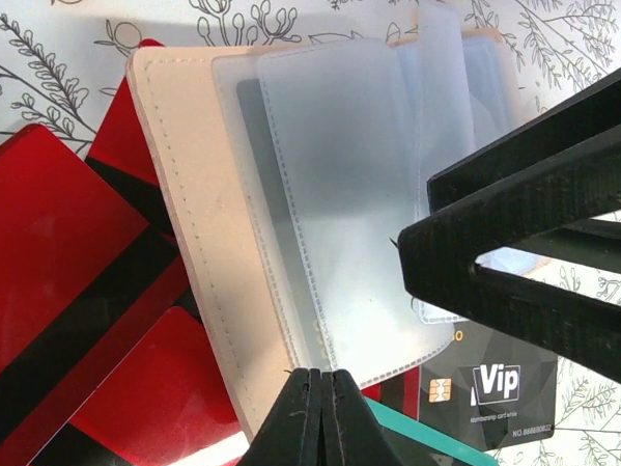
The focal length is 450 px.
### What is the Euclidean distance between the spot at pixel x=60, y=89 and the spot at pixel x=292, y=378? [centimeters] Just the number.
8.9

### Tell me whether the spot at pixel x=481, y=140 is closer to the camera than the spot at pixel x=167, y=215.
No.

### How far would I have to move to get from the spot at pixel x=167, y=215 to the spot at pixel x=427, y=294 in a straight line? [centimeters] Just the number.
7.0

### What is the distance between the camera and the spot at pixel x=292, y=378? [centimeters] Just the number.
8.5

### If I'm looking through this camera, how far away is the spot at pixel x=427, y=294? [centimeters] Just the number.
9.5

### Say the depth of the spot at pixel x=508, y=141. [centimeters] Just the number.
11.6

### Where along the depth axis is the spot at pixel x=129, y=53, counting from the camera? [centimeters] Just the number.
11.8

### Tell me how far into the scene the spot at pixel x=60, y=89 sits, measured from the camera. [centimeters] Just the number.
11.0

